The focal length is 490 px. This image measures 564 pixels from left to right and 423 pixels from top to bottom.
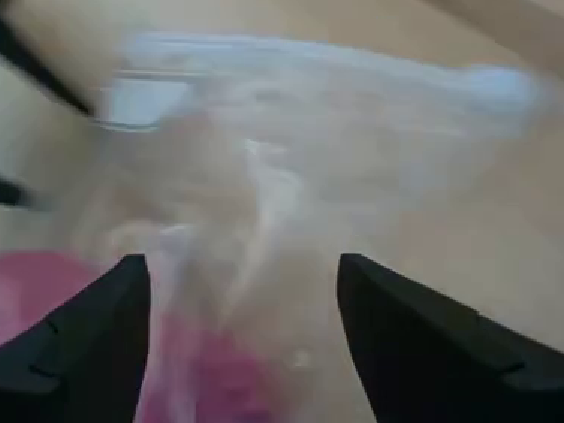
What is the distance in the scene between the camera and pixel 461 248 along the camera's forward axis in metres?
0.13

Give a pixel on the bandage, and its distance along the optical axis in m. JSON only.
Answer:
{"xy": [35, 283], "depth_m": 0.191}

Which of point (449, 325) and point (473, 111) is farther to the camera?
point (473, 111)

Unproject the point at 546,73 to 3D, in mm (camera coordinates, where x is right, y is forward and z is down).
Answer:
(67, 135, -36)

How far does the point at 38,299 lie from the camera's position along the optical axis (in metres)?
0.19

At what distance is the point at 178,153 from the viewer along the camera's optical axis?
0.587 ft

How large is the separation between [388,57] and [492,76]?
1.19 inches

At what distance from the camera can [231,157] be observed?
16.9cm

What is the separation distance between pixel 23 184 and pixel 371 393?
187 millimetres

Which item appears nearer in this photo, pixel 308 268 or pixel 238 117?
pixel 308 268

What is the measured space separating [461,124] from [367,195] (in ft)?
0.10

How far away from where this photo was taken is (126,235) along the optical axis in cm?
17.9

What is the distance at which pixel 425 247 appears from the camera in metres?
0.14

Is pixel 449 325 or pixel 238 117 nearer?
pixel 449 325

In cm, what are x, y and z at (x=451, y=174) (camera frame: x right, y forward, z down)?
(4.4, 13.8, -1.0)

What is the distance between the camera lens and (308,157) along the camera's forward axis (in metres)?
0.16

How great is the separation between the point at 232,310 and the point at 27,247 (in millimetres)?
108

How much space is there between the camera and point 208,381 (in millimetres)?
149
